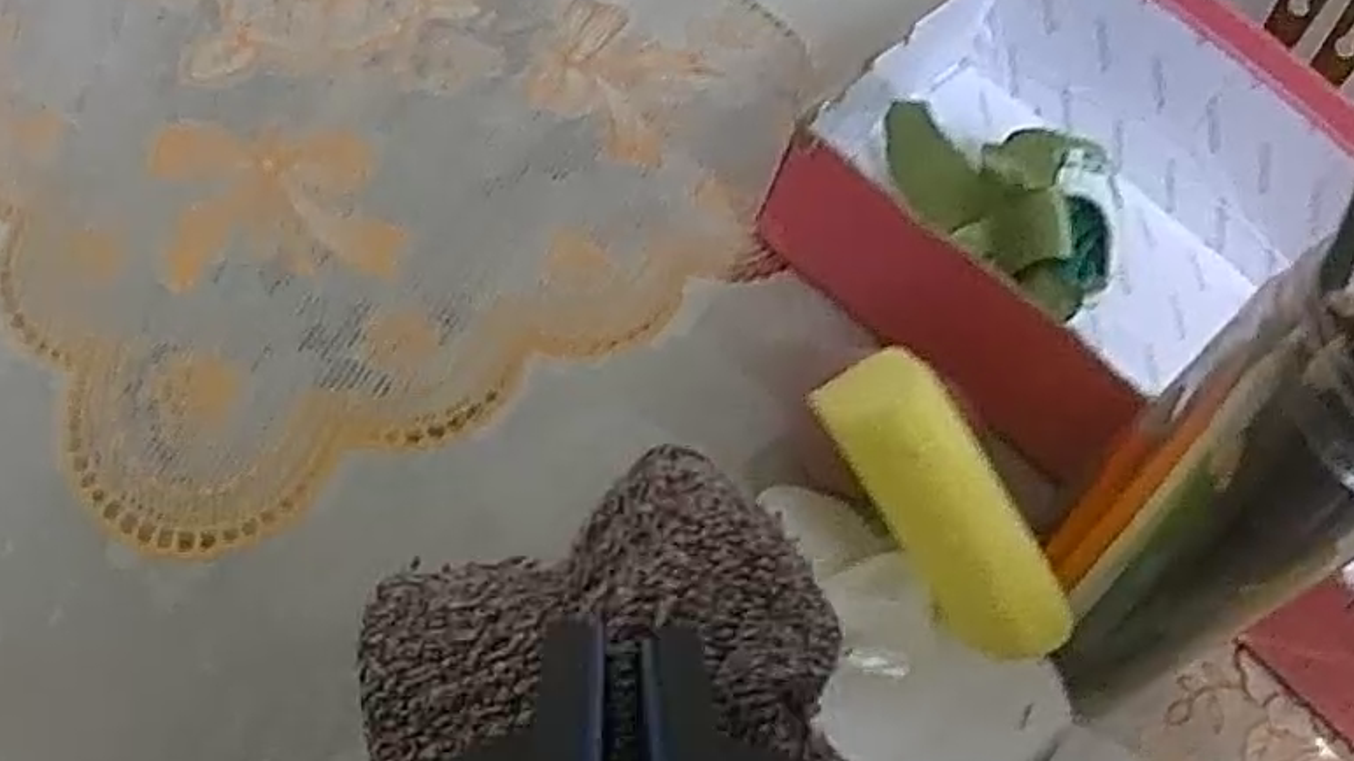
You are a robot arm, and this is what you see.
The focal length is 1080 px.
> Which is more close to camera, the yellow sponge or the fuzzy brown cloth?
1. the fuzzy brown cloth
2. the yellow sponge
1
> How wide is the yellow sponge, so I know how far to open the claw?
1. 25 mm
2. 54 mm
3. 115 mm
1
